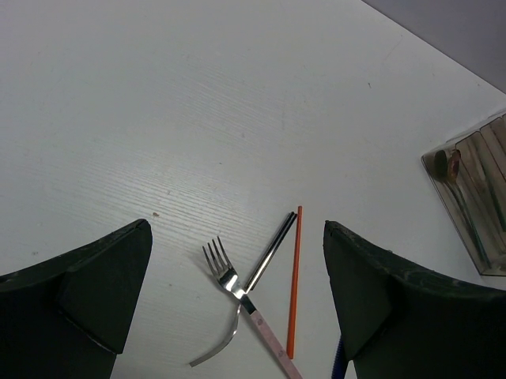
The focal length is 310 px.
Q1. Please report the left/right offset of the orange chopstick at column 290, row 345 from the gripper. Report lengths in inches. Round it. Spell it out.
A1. right: two inches

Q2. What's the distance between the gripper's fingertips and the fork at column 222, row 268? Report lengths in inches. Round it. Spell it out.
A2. nine inches

